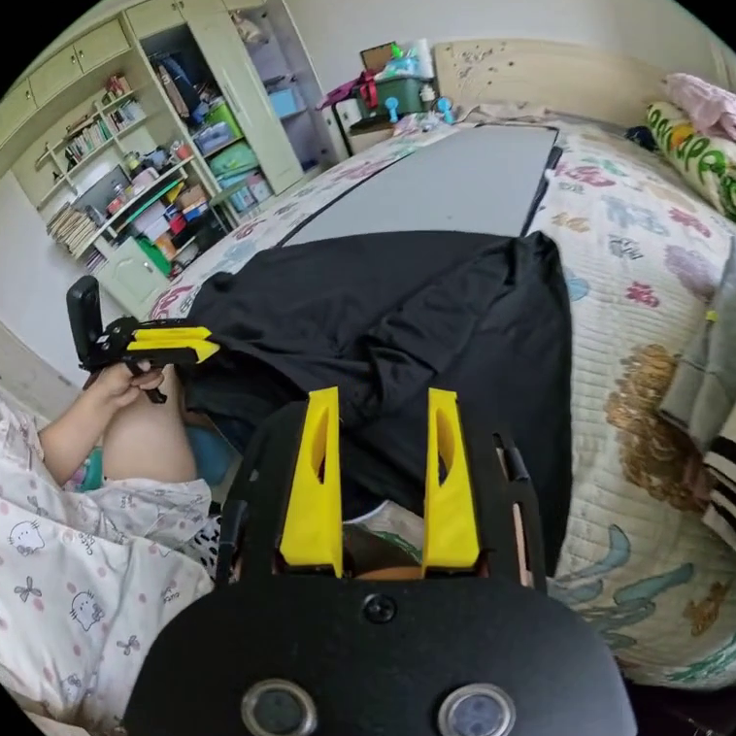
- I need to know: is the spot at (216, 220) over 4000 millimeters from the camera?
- No
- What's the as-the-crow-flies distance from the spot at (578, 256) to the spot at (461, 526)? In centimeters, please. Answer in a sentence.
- The Euclidean distance from the spot at (578, 256) to the spot at (461, 526) measures 46.1 centimeters.
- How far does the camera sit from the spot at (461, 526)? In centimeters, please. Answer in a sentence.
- The camera sees the spot at (461, 526) at a depth of 6.0 centimeters.
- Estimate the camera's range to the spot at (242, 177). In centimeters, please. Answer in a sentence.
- The distance from the camera to the spot at (242, 177) is 229.2 centimeters.
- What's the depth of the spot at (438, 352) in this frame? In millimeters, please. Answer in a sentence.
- Measured from the camera, the spot at (438, 352) is 281 millimeters away.
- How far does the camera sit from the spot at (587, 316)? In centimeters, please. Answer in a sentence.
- The spot at (587, 316) has a depth from the camera of 27.2 centimeters.
